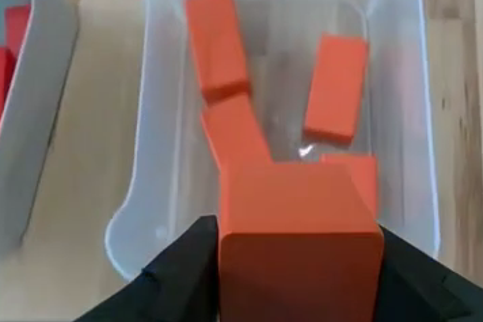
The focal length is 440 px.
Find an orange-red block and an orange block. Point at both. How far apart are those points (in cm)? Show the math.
Orange-red block: at (210, 11), depth: about 26.0 cm
Orange block: at (301, 242), depth: about 8.0 cm
Difference in the image plane: about 10.9 cm
Depth difference = 26.0 - 8.0 = 18.0 cm
Distance = sqrt(difference in the image plane^2 + depth difference^2) = sqrt(10.9^2 + 18.0^2) = 21.0 cm
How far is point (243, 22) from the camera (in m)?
0.289
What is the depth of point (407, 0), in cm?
28.3
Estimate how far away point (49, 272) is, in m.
0.264
